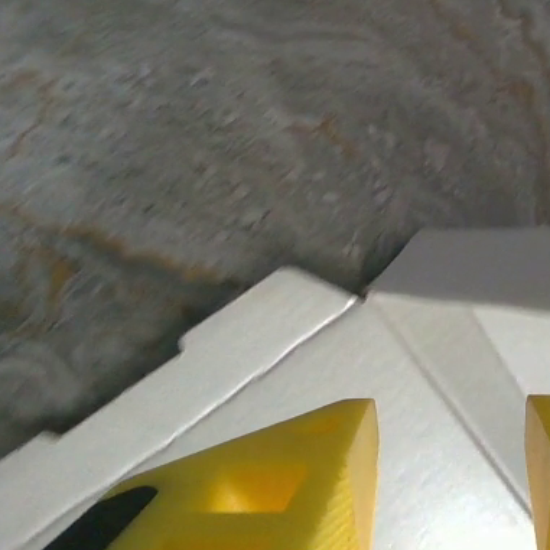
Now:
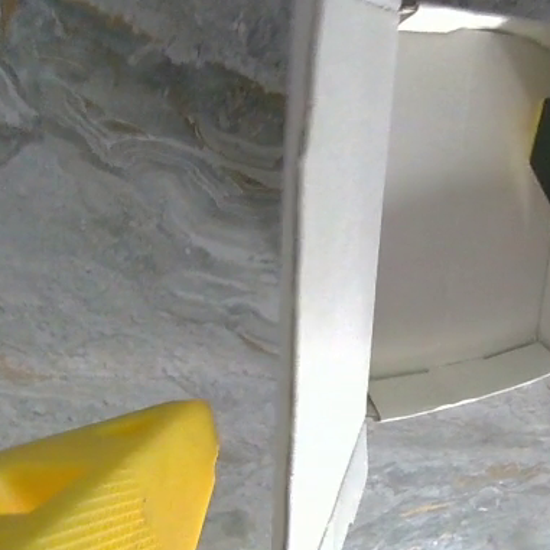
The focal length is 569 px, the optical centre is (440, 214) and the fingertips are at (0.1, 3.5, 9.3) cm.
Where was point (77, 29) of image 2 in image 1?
[144, 289]
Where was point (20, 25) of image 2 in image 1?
[73, 295]
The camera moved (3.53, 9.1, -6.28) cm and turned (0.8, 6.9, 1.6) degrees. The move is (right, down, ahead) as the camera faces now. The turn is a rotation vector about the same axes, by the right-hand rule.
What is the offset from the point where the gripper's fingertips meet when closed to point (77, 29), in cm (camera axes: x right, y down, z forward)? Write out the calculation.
Same point in image 1: (144, 289)
Lens distortion: small
Corrected for the turn = (144, 289) rotated by (-0.8, -6.9, -1.6) degrees = (52, 313)
Disparity in y = 313 − 29 = 284 px
Pixels from centre = 313 − 214 = 99 px
Depth = (focal length × move down − pixels from centre × move ahead) ÷ disparity = (569 × 9.1 − 99 × (-6.28)) ÷ 284 = (5177.9 − (-621.72)) ÷ 284 = 5799.62 ÷ 284 = 20.4 cm
Right of the camera ≈ -13.2 cm
Down from the camera ≈ -6.7 cm
From the fingertips = (right, down, depth) − fingertips = (-13.2, -6.7, 20.4) − (0.1, 3.5, 9.3) = (-13.3, -10.2, 11.1) cm
Would the fingertips close on that exact spot? no
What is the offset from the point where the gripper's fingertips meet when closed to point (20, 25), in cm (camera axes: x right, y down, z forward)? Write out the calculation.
Same point in image 1: (73, 295)
Lens distortion: small
Corrected for the turn = (73, 295) rotated by (-0.8, -6.9, -1.6) degrees = (-31, 323)
Disparity in y = 323 − 25 = 298 px
Pixels from centre = 323 − 214 = 109 px
Depth = (focal length × move down − pixels from centre × move ahead) ÷ disparity = (569 × 9.1 − 109 × (-6.28)) ÷ 298 = (5177.9 − (-684.52)) ÷ 298 = 5862.42 ÷ 298 = 19.7 cm
Right of the camera ≈ -14.7 cm
Down from the camera ≈ -6.7 cm
From the fingertips = (right, down, depth) − fingertips = (-14.7, -6.7, 19.7) − (0.1, 3.5, 9.3) = (-14.8, -10.2, 10.4) cm
Would the fingertips close on that exact spot? no
